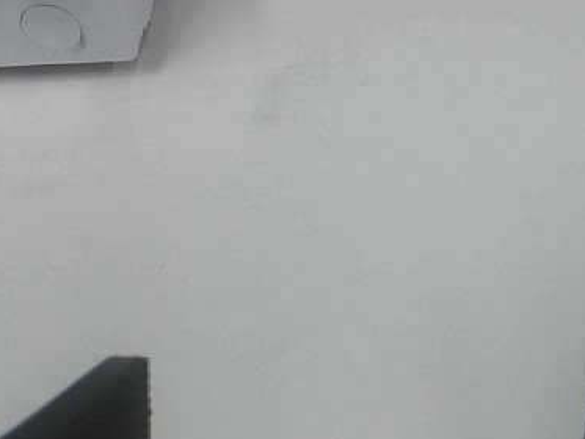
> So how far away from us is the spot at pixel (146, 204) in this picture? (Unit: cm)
Roughly 45.6 centimetres from the viewpoint.
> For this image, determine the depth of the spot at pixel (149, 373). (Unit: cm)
38.6 centimetres or so.
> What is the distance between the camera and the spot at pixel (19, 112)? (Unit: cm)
Roughly 51.6 centimetres from the viewpoint.
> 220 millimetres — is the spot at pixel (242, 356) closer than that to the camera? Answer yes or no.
No
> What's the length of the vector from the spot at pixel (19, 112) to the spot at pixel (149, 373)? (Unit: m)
About 0.219 metres, straight-line.
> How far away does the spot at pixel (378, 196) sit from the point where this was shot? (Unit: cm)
Close to 44.4 centimetres.
